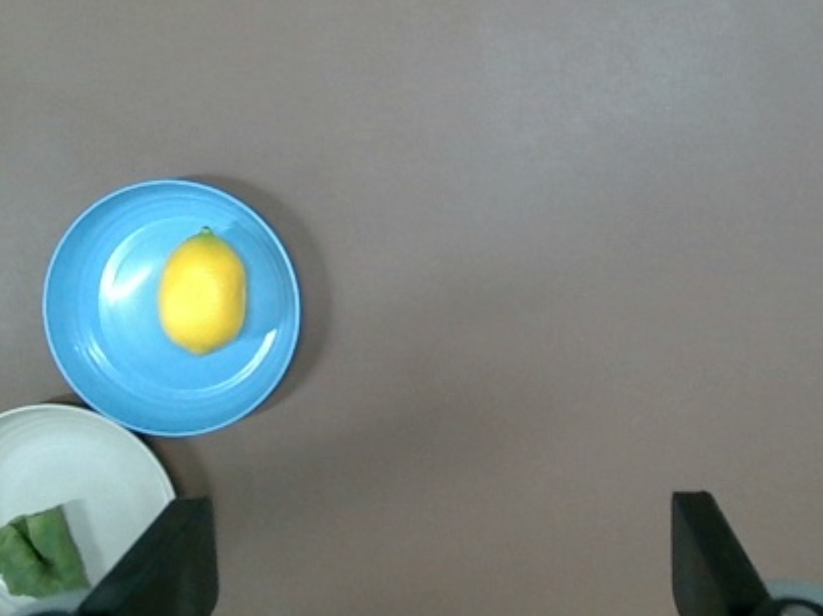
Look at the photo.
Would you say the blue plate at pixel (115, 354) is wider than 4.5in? Yes
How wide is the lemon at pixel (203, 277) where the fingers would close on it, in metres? Measured across, the lemon at pixel (203, 277) comes to 0.060m.
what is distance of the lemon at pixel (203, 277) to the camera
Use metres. The z-distance from the camera to the lemon at pixel (203, 277) is 0.555m.
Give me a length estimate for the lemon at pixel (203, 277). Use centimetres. The physical length of the lemon at pixel (203, 277) comes to roughly 9.2cm.
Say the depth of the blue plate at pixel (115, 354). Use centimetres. From where the picture was taken, the blue plate at pixel (115, 354) is about 60.9cm away.
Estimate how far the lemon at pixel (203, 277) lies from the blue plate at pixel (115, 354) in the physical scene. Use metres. The distance from the blue plate at pixel (115, 354) to the lemon at pixel (203, 277) is 0.124m.
